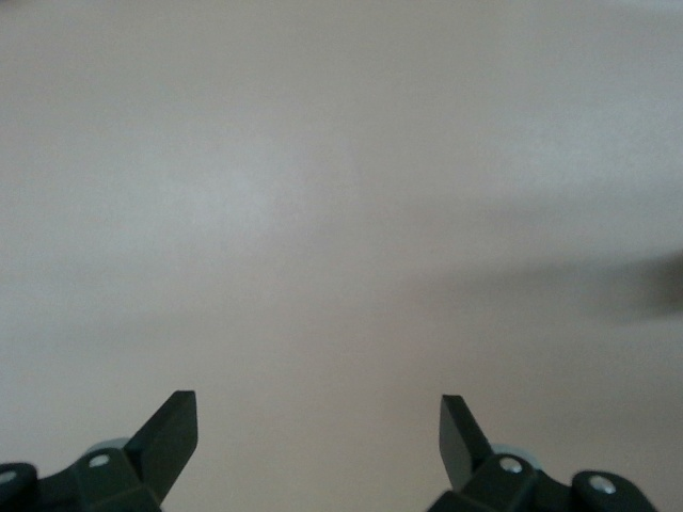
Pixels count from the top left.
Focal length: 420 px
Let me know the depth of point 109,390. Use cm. 60.3cm
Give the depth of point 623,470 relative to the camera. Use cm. 56.4cm
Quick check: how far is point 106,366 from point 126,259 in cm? 16.3cm
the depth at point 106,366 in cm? 59.7cm
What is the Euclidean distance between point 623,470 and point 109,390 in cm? 73.7cm
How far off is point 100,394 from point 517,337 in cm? 59.9cm
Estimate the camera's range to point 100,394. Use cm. 60.4cm
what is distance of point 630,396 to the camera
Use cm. 55.0cm
